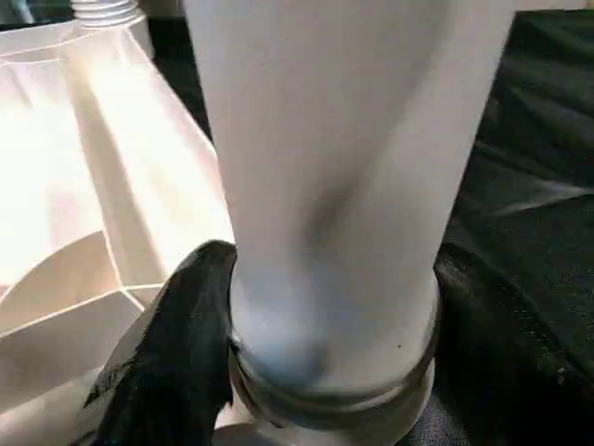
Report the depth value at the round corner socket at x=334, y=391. around 0.078 metres
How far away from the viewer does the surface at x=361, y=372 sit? around 0.076 metres
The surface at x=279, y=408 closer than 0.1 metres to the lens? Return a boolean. true
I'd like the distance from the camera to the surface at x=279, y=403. around 0.084 metres
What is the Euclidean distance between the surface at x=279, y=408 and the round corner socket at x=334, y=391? around 0.015 metres
